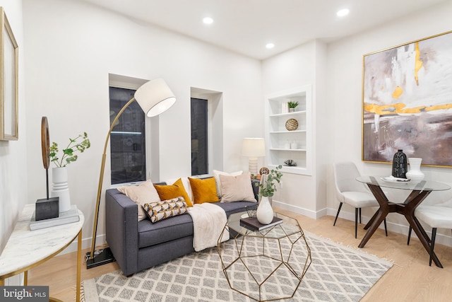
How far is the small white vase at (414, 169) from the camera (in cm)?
269.5
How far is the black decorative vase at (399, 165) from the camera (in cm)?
276.2
